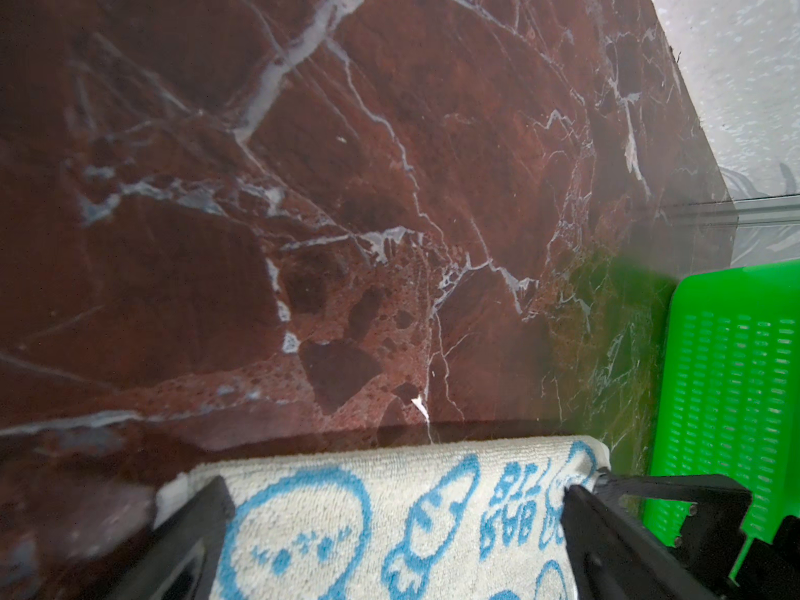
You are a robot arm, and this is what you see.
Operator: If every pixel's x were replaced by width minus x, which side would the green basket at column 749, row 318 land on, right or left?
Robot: left
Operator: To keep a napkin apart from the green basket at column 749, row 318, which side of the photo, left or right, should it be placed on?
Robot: left
